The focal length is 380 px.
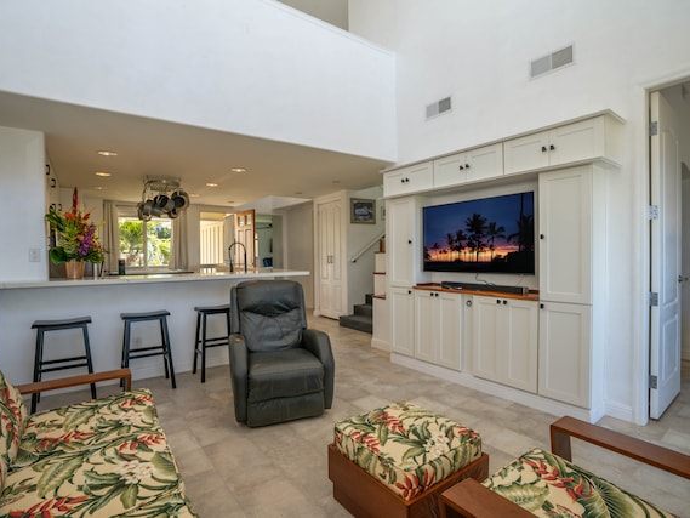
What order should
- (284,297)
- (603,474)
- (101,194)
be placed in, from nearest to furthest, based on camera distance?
1. (603,474)
2. (284,297)
3. (101,194)

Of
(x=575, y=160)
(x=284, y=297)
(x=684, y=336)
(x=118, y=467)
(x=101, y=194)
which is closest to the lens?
(x=118, y=467)

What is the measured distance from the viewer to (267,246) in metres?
9.70

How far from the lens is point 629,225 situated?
2.86m

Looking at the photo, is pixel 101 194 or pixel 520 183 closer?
pixel 520 183

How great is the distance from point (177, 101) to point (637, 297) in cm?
392

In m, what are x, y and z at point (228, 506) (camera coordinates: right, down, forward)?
(-0.60, 1.27, 1.93)

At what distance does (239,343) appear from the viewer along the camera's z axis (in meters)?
2.83

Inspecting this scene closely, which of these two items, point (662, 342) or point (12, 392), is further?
point (662, 342)

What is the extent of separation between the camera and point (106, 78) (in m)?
2.82

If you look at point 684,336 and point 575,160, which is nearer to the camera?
point 575,160

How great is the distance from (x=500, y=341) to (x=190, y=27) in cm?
382

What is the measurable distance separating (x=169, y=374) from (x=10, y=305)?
153 centimetres

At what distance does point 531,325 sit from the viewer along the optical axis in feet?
10.3

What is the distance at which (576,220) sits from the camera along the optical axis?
288 cm

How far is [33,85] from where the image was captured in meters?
2.58

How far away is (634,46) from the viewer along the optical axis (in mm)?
2769

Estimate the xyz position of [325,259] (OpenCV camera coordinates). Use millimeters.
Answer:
(-388, 0, 7445)

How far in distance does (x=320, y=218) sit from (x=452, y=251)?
13.0ft

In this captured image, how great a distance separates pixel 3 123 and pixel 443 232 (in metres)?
4.11

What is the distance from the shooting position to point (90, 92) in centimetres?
277

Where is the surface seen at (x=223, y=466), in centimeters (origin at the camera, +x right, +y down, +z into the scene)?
(-74, 127, 230)

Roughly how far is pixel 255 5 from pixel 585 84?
296 centimetres
